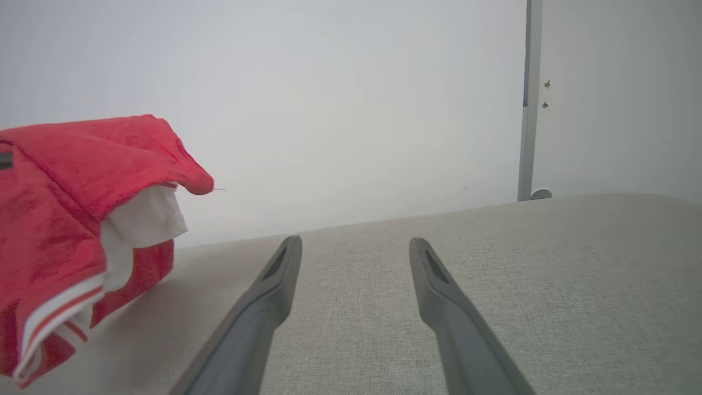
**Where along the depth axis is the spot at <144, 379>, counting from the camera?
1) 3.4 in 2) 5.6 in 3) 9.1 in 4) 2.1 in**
3)

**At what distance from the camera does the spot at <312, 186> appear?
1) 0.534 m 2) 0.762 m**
1)

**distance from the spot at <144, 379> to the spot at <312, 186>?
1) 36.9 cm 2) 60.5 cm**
1)

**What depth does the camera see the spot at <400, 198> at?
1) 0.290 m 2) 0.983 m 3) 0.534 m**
3)

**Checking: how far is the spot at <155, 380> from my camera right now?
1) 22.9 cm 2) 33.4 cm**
1)

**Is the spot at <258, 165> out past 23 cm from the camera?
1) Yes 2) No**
1)

